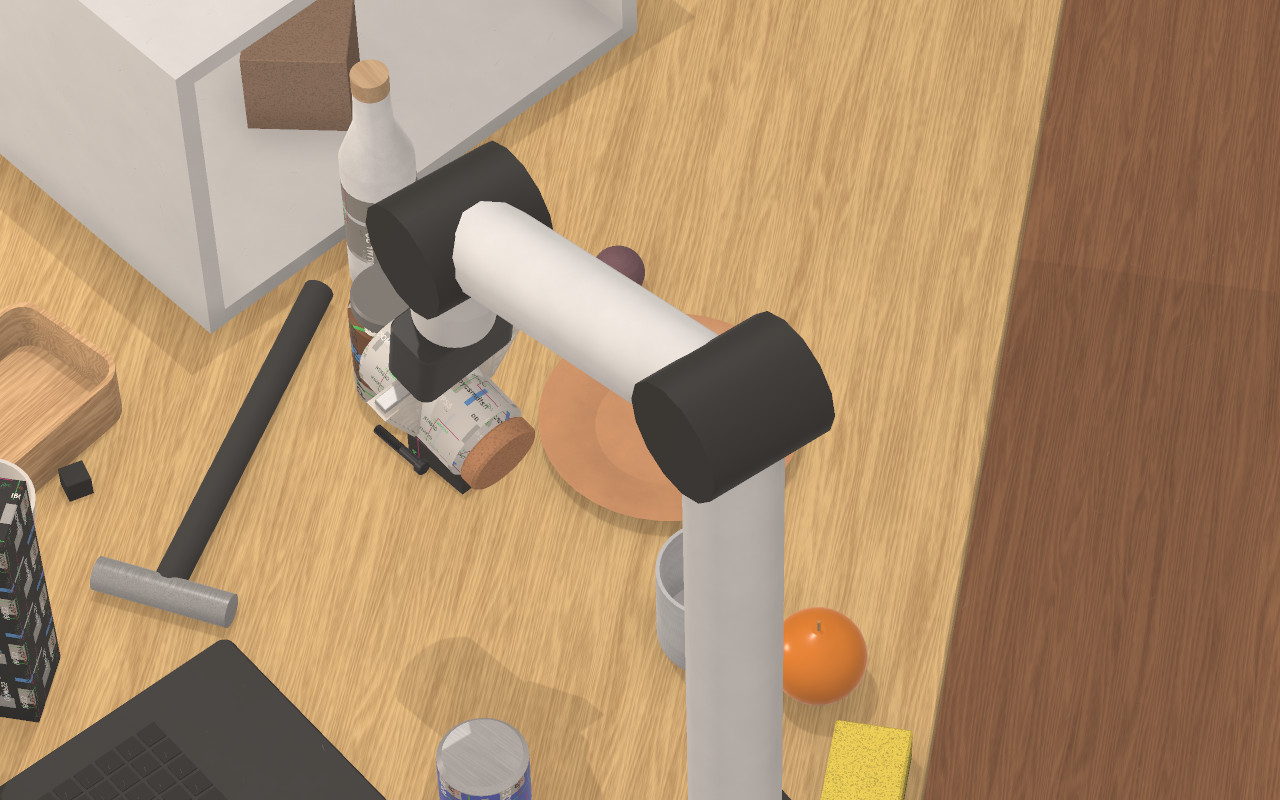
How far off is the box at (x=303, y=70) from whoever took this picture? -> 369 cm
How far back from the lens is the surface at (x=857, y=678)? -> 337 cm
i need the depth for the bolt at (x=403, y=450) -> 354 cm
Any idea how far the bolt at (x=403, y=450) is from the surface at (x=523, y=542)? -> 13 cm
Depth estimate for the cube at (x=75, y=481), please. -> 352 cm
